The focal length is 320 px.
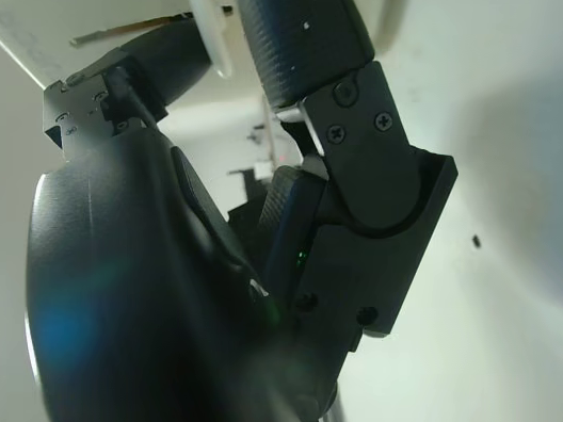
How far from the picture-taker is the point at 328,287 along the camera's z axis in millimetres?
78

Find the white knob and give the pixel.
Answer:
[204, 21]

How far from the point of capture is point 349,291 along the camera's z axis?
0.256ft

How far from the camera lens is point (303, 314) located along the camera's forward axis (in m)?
0.079

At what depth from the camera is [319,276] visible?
7.7cm

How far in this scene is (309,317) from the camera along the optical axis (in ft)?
0.258
